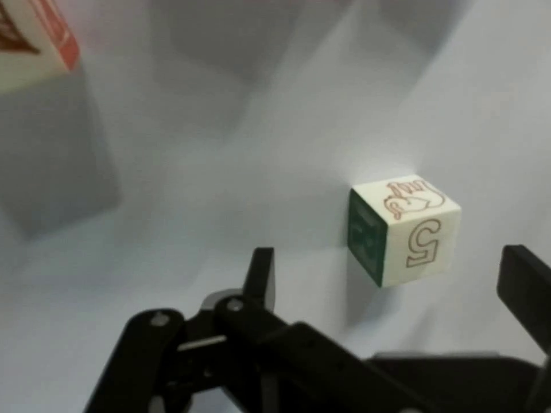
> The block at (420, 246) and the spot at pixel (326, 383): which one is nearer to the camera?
the spot at pixel (326, 383)
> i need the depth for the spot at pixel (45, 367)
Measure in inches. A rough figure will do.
7 in
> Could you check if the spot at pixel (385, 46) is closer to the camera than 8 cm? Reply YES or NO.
NO
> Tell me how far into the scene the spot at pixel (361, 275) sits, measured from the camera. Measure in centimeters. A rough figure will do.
19 cm
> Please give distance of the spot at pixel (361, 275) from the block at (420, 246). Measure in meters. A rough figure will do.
0.05 m
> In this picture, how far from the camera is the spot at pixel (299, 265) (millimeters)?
177 mm
